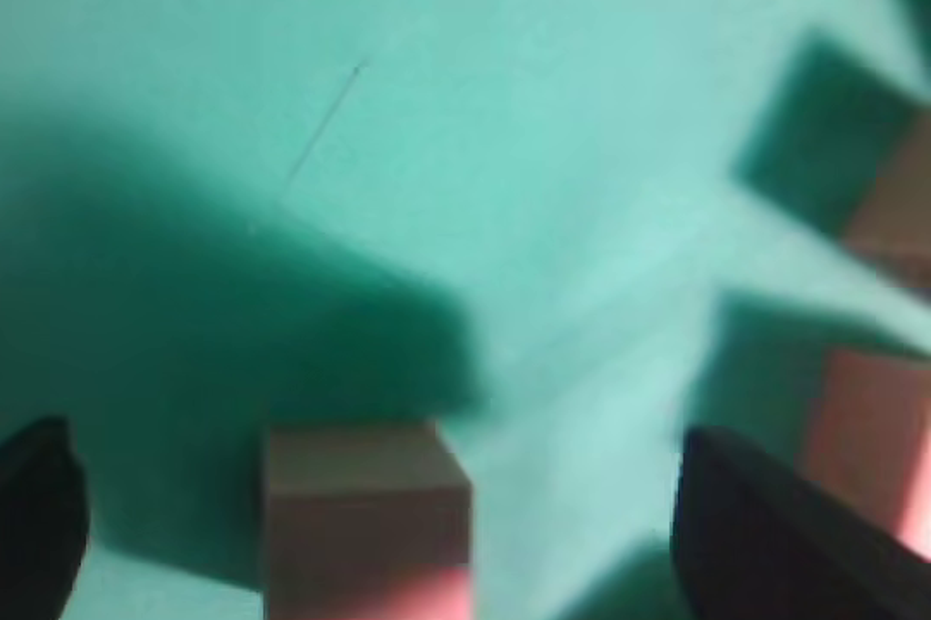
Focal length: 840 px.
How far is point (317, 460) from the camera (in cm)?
13.0
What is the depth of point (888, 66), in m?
0.159
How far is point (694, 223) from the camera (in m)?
0.157
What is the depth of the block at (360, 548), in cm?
11.9
